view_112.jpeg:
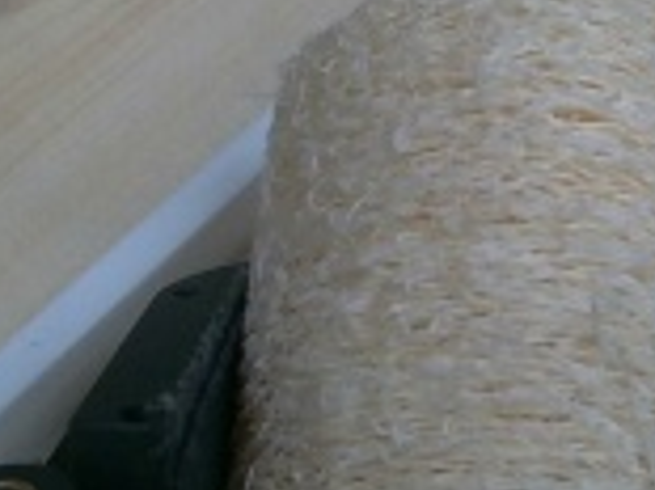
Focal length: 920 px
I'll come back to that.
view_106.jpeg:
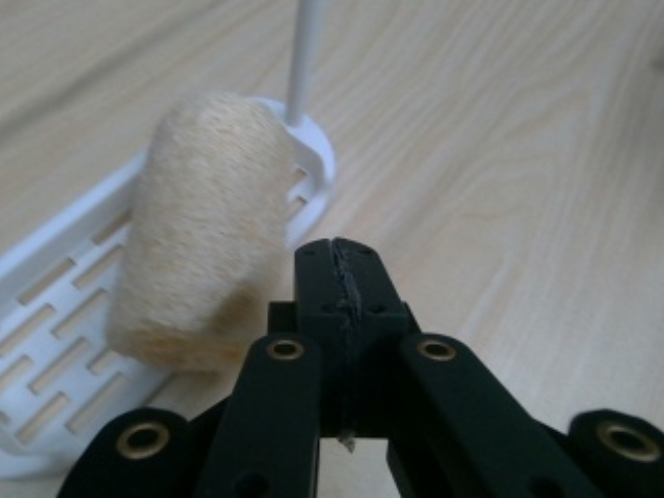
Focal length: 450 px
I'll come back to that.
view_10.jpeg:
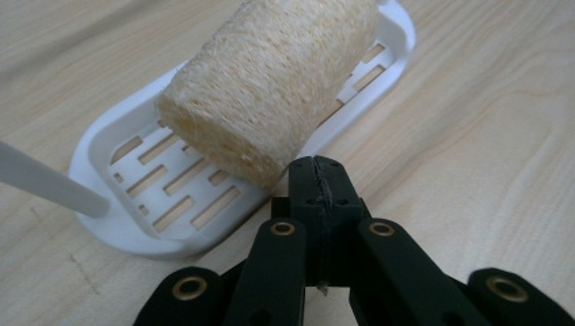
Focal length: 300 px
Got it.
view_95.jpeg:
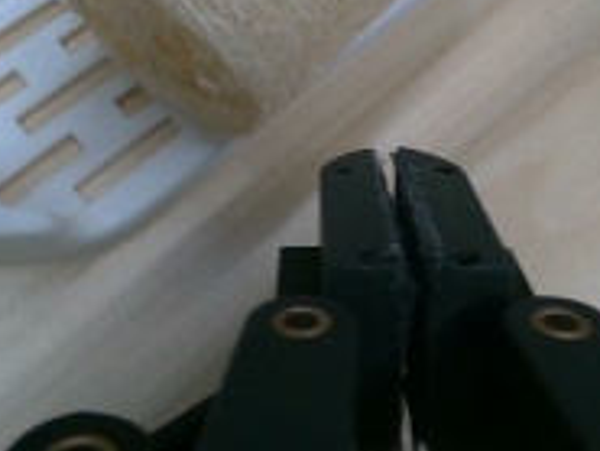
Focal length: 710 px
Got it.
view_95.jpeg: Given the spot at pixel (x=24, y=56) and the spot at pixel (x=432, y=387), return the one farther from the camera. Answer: The spot at pixel (x=24, y=56)
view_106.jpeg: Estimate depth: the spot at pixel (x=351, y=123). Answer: 21.5 cm
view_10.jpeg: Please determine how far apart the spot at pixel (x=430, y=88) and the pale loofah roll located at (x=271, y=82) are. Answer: 9.8 cm
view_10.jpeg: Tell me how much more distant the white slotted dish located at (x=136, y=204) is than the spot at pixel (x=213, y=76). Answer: 3.0 cm
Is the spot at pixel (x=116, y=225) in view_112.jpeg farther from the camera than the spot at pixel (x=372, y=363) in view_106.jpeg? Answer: Yes
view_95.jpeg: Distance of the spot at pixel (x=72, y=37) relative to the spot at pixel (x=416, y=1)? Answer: 7.1 cm
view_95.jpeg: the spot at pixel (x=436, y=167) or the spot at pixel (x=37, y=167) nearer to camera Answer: The spot at pixel (x=436, y=167)
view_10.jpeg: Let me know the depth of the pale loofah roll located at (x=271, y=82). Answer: 9.0 cm
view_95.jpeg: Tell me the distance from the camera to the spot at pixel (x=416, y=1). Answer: 14.5 cm
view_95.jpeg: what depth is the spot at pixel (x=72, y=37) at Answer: 13.9 cm
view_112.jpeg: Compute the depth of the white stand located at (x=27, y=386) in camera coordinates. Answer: 11.0 cm
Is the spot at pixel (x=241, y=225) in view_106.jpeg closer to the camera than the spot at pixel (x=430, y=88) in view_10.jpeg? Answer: Yes
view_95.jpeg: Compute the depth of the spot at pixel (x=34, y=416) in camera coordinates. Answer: 11.8 cm
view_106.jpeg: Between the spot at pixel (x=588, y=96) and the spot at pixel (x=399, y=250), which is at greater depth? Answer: The spot at pixel (x=588, y=96)
